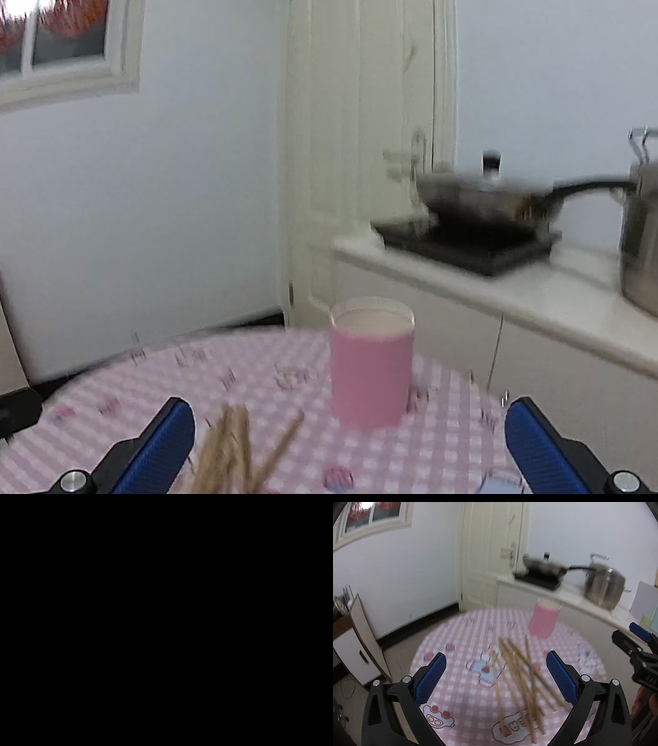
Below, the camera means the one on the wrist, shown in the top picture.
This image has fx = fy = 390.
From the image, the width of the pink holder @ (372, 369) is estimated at 8 cm.
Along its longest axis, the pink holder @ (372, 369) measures 13 cm.
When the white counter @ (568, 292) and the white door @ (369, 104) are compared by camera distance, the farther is the white door.
